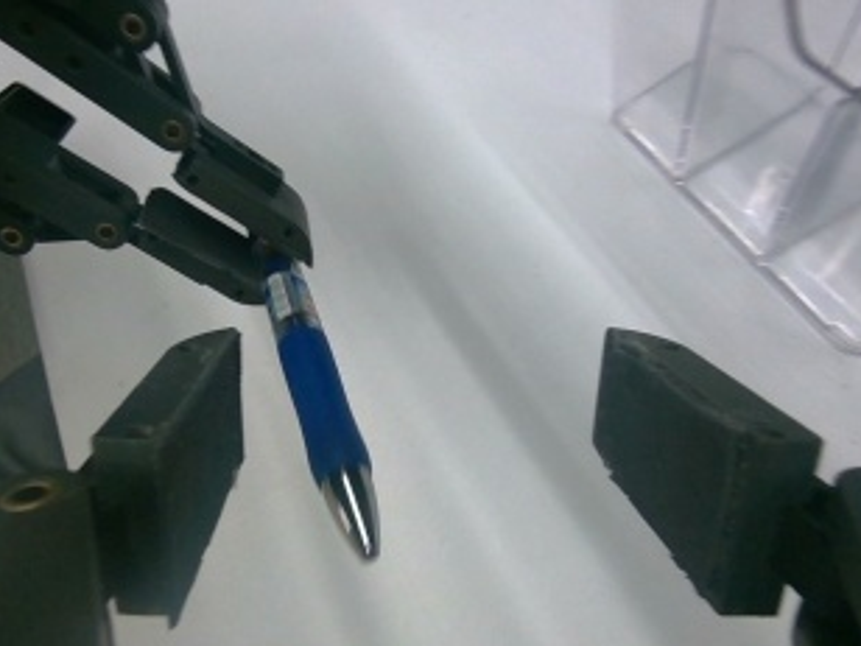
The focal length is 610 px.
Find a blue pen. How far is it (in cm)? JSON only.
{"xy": [339, 460], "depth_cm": 11.5}
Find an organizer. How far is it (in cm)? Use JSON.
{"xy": [786, 96], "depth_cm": 14.7}
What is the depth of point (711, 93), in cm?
17.3
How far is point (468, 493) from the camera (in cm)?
21.2
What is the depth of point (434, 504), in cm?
21.5
